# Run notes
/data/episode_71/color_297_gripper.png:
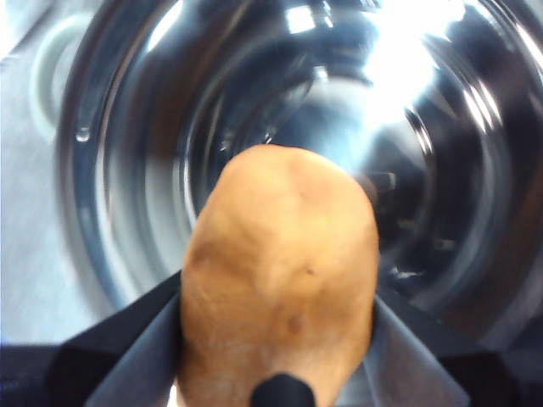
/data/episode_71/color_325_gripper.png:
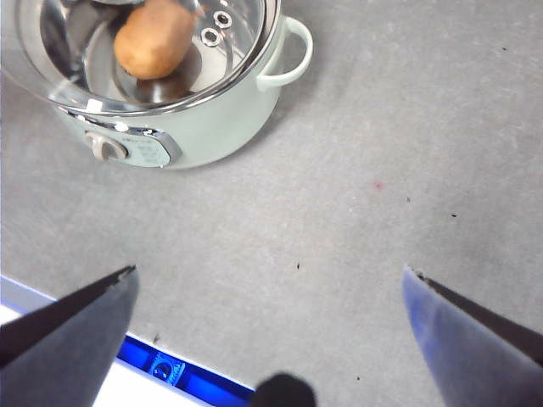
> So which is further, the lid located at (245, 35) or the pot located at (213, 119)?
the lid
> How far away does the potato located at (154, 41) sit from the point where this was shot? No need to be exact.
37 cm
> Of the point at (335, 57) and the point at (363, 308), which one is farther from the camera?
the point at (335, 57)
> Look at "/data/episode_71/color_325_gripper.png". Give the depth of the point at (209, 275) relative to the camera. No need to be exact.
42 cm
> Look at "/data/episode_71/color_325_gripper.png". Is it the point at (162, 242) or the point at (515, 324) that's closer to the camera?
the point at (515, 324)
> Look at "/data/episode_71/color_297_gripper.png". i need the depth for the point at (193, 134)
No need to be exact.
24 cm
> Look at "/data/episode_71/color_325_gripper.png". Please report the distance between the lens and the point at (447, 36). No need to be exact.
51 cm
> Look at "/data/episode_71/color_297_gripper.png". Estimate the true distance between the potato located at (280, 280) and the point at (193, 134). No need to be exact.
17 cm
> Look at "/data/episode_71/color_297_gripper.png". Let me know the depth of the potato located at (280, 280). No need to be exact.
8 cm
